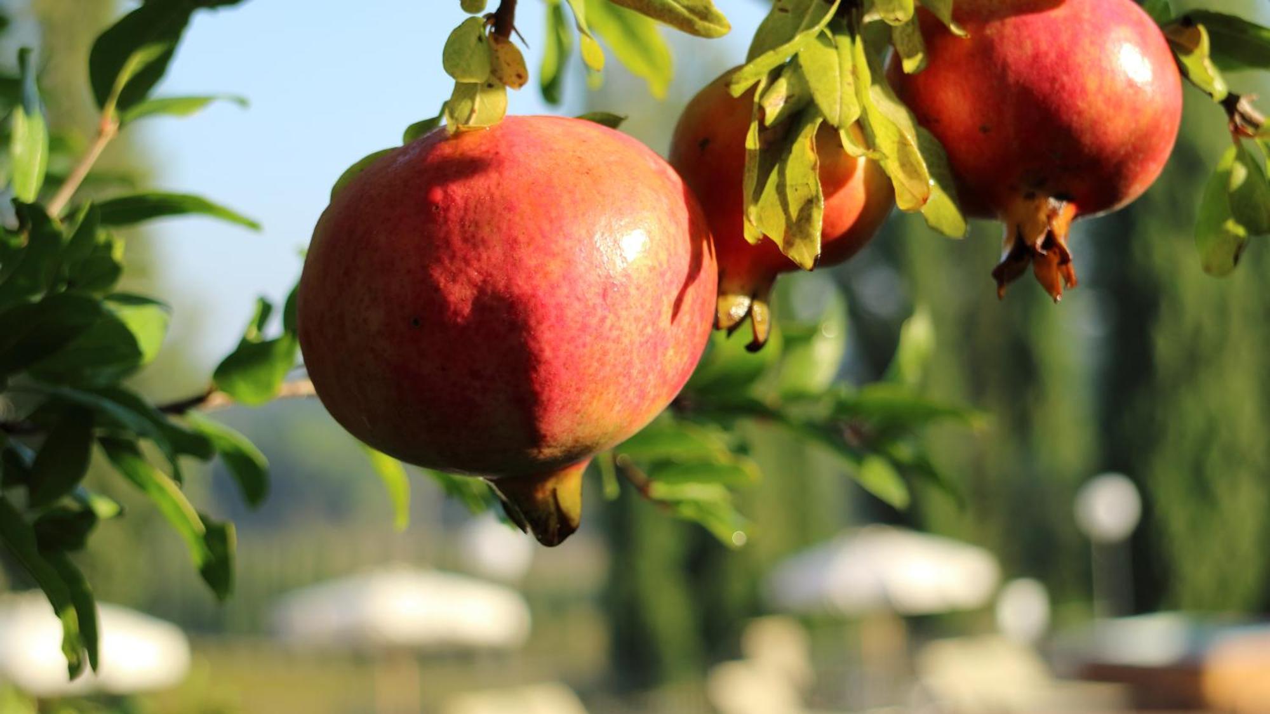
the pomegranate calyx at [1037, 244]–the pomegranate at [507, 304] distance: 14.0 cm
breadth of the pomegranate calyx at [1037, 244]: 1.6 cm
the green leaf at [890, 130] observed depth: 45.7 cm
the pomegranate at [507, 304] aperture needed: 8.7 cm
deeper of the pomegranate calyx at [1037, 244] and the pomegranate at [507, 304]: the pomegranate calyx
